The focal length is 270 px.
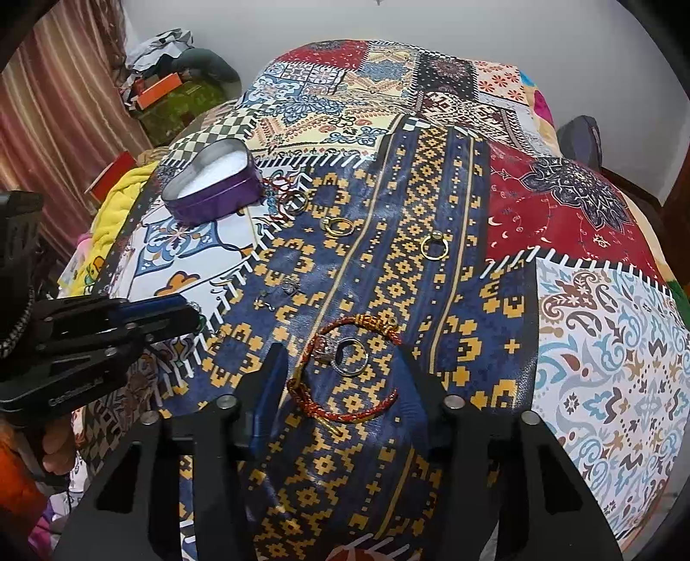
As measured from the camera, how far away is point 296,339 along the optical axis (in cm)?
14.8

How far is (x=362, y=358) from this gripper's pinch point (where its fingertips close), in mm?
18

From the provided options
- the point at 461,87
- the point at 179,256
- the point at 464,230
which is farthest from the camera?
the point at 461,87

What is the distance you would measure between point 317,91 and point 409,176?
48.7 cm

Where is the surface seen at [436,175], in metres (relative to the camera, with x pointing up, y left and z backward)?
(0.088, -0.080, -0.190)

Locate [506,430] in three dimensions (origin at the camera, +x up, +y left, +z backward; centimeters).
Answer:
(-4.5, -5.3, -6.1)

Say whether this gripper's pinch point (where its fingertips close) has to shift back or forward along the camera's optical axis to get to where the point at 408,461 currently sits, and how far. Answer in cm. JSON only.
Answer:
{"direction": "back", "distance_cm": 3.0}

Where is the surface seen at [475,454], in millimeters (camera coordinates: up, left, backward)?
(-43, -36, -51)

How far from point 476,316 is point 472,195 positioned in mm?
112

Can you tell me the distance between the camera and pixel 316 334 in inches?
5.85

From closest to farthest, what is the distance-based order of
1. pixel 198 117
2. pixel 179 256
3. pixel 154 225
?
pixel 179 256
pixel 154 225
pixel 198 117

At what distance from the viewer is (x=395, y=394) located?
12.3 cm

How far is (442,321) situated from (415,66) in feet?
2.110

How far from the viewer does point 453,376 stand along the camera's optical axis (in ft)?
0.347

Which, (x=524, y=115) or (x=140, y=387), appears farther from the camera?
(x=524, y=115)

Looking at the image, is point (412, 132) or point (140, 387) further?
point (412, 132)

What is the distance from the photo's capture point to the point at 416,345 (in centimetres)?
13.4

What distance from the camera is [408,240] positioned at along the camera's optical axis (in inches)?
7.15

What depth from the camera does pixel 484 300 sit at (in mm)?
121

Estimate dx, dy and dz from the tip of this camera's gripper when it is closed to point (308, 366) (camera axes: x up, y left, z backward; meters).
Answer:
(-0.008, 0.016, -0.011)

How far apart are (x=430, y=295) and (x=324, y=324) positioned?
0.066 meters

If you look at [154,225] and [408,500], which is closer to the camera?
[408,500]

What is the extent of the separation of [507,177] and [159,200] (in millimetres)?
368

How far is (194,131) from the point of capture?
0.895 m

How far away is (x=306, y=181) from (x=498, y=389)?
0.688 feet

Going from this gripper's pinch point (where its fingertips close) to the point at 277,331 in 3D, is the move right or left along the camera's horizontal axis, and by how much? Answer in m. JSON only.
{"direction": "left", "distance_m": 0.035}

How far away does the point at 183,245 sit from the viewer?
203mm
